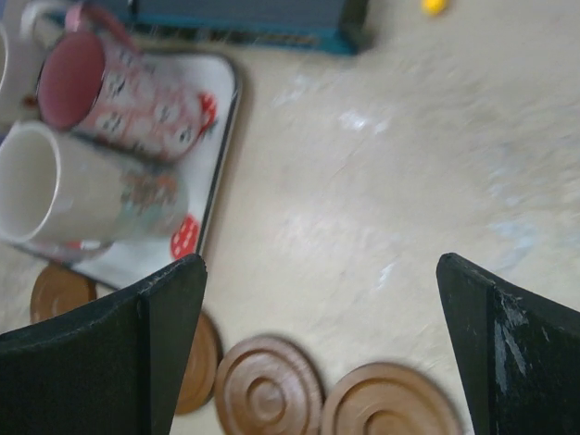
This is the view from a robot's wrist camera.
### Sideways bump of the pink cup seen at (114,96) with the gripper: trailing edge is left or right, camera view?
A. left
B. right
B. right

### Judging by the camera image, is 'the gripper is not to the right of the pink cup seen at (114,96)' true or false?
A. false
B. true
A. false

